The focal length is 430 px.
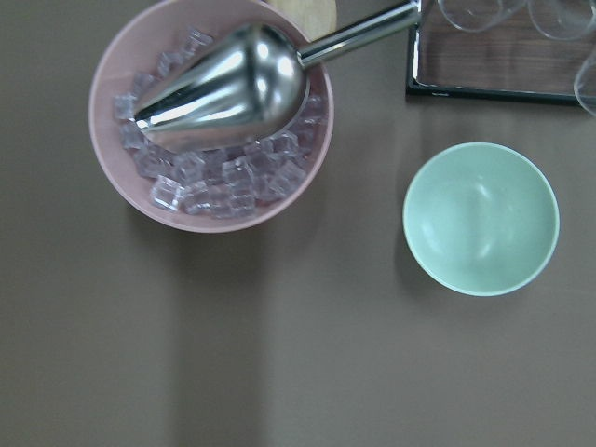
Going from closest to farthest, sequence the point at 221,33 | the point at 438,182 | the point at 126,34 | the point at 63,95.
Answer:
the point at 126,34 → the point at 221,33 → the point at 438,182 → the point at 63,95

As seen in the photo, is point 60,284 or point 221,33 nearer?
point 221,33

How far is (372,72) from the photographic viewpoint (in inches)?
17.85

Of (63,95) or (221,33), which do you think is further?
(63,95)

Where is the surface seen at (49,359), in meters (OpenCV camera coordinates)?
(-0.252, 0.139, 0.433)

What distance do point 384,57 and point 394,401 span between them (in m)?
0.353

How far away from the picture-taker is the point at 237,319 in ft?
1.427

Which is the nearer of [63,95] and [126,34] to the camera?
[126,34]

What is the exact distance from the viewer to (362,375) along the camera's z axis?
429 mm

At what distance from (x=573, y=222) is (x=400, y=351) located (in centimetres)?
22.0

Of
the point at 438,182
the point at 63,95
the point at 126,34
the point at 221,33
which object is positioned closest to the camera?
the point at 126,34

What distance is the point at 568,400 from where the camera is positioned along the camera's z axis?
42.5 cm

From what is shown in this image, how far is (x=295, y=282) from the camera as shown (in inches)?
17.22

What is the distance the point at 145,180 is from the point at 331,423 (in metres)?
0.293

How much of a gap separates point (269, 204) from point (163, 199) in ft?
0.308

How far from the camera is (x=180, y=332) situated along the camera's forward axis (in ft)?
1.425

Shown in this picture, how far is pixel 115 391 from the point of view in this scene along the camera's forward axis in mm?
430

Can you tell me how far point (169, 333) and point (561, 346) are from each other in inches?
15.48

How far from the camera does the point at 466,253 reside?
16.95 inches

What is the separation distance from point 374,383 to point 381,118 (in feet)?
0.883

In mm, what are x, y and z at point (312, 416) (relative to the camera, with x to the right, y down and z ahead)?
(13, 193, 427)

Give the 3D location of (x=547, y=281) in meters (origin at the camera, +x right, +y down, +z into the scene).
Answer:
(0.250, 0.060, 0.434)

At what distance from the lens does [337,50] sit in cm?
33.6
